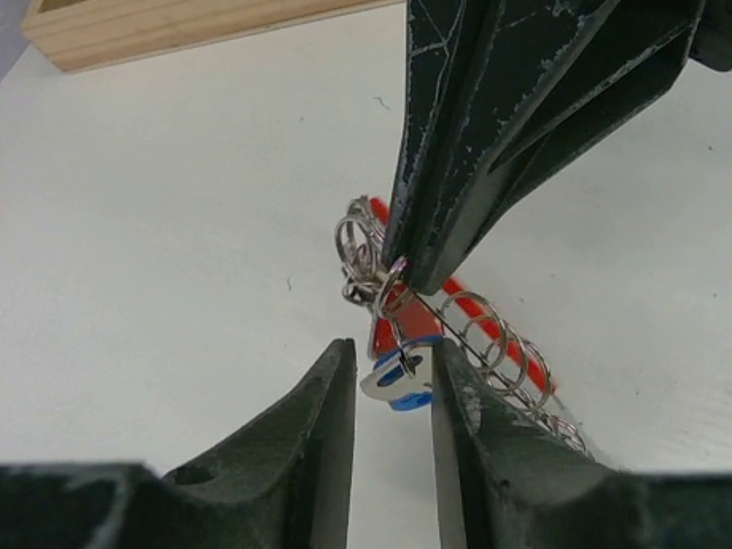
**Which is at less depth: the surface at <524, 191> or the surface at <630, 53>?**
the surface at <630, 53>

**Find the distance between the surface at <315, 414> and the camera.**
9.7 cm

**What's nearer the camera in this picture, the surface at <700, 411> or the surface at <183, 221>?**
the surface at <700, 411>

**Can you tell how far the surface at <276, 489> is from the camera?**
6.7 cm

